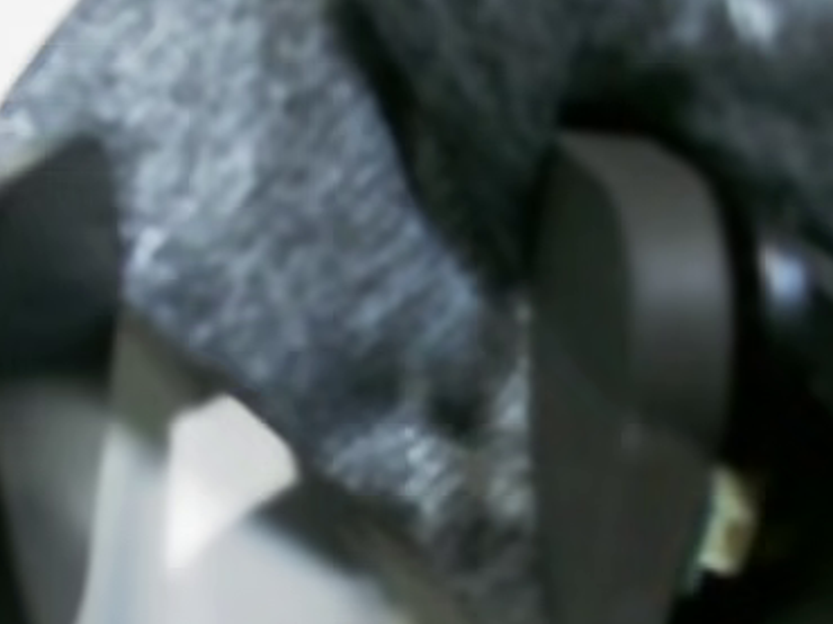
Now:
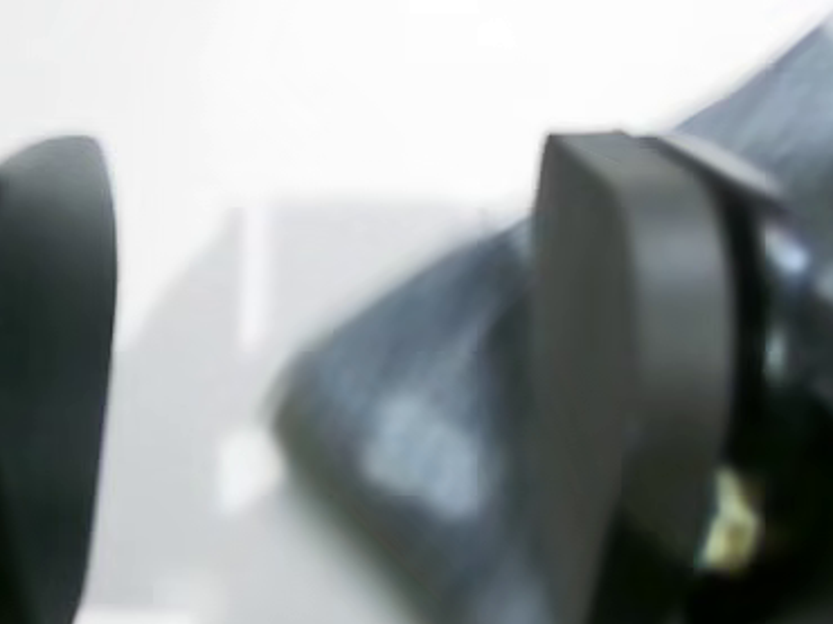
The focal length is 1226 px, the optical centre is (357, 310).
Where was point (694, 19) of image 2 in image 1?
out of view
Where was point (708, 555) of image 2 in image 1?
on the gripper
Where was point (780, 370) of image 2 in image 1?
on the gripper
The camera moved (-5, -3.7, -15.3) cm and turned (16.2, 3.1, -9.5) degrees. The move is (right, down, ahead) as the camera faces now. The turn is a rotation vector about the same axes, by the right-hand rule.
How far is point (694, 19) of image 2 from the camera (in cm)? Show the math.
In image 1: out of view, so can't triangulate
Depth by eye ~ 24.6 cm
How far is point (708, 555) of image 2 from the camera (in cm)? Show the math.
In image 1: it moves with the camera, so can't triangulate
Depth by eye ~ 8.7 cm
